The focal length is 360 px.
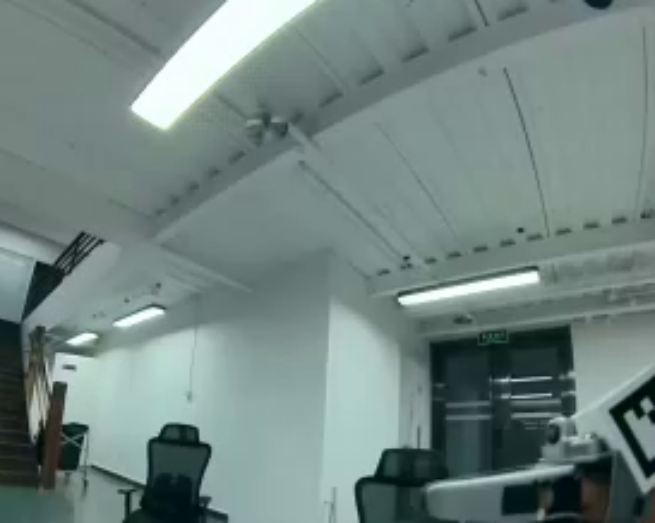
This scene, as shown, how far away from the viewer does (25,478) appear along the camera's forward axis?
266.3 centimetres

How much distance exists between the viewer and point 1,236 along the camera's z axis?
679.9 cm

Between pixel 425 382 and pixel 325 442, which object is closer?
pixel 325 442

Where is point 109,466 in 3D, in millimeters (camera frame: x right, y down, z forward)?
(-3269, 2980, 4210)

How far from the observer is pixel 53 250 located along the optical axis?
7.690 metres

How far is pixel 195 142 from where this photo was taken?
220.9 centimetres

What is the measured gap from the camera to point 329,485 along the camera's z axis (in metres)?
2.488

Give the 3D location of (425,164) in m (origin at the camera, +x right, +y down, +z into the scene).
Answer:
(0.626, -0.628, 2.409)

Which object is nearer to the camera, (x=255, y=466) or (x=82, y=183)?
(x=82, y=183)

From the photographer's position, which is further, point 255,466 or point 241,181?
point 255,466

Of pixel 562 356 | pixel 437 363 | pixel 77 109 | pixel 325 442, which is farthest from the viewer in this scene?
pixel 437 363

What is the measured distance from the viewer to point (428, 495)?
224 mm

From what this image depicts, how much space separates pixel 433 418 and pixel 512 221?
3.010 meters

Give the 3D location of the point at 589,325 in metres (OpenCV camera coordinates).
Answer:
(3.213, 0.595, 4.094)

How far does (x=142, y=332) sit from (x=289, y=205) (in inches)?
136.85

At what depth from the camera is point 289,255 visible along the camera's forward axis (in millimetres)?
3495

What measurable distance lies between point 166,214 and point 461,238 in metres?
2.411

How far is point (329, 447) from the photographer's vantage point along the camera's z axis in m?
2.607

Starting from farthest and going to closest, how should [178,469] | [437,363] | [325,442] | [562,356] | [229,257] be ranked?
[437,363] → [562,356] → [229,257] → [325,442] → [178,469]

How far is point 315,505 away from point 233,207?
241.5 cm

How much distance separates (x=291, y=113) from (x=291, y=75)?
247 mm

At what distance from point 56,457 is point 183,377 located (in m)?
1.797

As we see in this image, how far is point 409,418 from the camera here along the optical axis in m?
4.045
